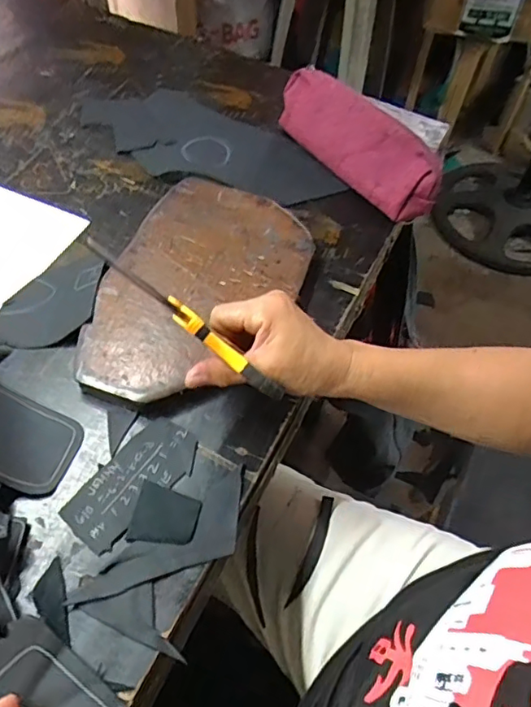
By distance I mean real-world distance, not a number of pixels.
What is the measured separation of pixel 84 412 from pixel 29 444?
4.9cm

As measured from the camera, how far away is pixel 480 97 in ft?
5.174

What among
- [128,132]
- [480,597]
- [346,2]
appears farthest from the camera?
[346,2]

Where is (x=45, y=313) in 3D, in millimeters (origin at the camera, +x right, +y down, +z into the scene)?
(-202, -37, 511)

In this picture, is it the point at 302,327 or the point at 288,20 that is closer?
the point at 302,327

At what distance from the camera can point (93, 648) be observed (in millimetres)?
360

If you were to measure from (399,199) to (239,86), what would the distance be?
0.968 feet

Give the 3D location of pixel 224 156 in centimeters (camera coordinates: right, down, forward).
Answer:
(-4.8, -23.1, 65.4)

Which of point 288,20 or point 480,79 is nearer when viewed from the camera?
point 480,79

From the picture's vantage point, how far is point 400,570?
1.650 ft

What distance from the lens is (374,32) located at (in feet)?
5.878

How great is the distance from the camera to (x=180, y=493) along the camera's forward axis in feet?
1.388

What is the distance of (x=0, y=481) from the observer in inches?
15.88

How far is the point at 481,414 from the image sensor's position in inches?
16.50

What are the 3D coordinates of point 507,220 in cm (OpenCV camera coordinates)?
(67.7, -37.3, 157.2)

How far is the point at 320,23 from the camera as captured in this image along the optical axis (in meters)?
1.996

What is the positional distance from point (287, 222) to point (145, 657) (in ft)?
1.332

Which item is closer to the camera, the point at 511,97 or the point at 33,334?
the point at 33,334

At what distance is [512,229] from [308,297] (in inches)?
49.18

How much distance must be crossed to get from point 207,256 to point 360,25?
5.031 ft

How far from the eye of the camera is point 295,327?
414mm

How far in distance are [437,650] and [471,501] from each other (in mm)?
441

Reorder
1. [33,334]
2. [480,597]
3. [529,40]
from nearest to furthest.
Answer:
1. [480,597]
2. [33,334]
3. [529,40]
